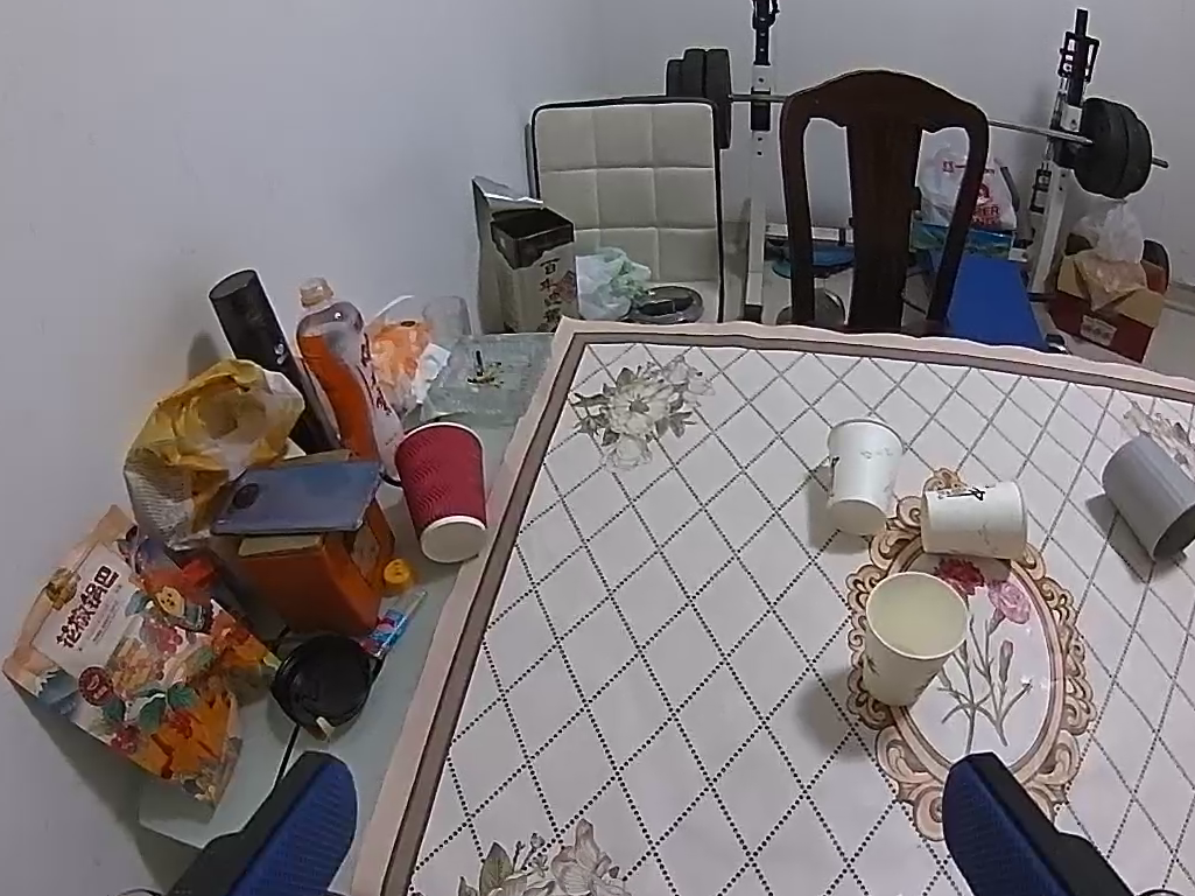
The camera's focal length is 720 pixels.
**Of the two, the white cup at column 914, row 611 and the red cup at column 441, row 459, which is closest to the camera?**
The white cup

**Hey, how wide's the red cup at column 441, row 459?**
7.5 centimetres

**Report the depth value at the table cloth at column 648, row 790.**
49.9 centimetres

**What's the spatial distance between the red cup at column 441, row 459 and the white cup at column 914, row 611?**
42.9 centimetres

